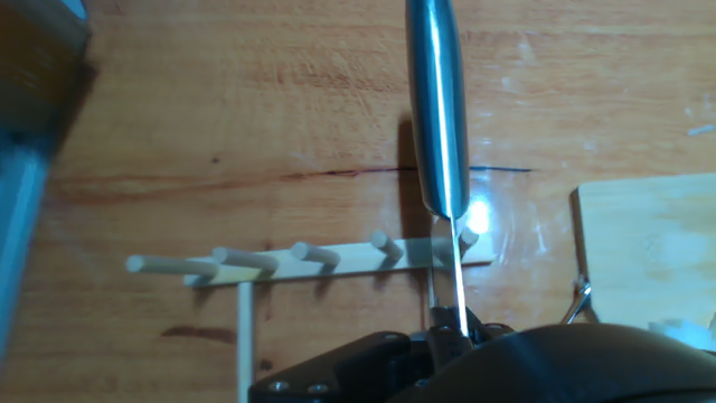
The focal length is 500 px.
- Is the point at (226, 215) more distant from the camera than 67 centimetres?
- no
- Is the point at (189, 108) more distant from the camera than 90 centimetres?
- no
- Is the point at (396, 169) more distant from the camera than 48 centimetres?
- no
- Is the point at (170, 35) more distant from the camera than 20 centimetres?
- yes
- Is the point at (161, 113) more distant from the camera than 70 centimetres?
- no
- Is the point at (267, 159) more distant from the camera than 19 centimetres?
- yes
